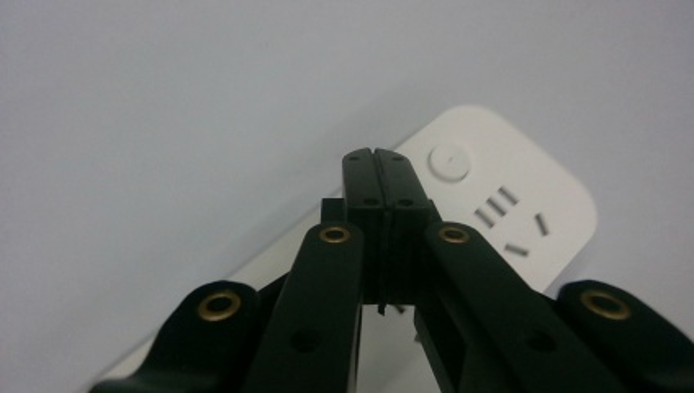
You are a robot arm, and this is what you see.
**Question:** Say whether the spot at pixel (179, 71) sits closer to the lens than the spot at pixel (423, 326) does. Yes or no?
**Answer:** no

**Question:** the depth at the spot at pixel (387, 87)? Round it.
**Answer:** approx. 18 cm

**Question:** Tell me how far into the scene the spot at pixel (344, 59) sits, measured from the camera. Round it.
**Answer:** approx. 19 cm

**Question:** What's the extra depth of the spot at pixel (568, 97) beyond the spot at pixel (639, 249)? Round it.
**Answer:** approx. 3 cm

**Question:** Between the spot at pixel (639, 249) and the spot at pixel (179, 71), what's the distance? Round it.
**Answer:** approx. 23 cm

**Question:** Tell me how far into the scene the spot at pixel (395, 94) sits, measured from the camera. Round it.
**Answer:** approx. 18 cm

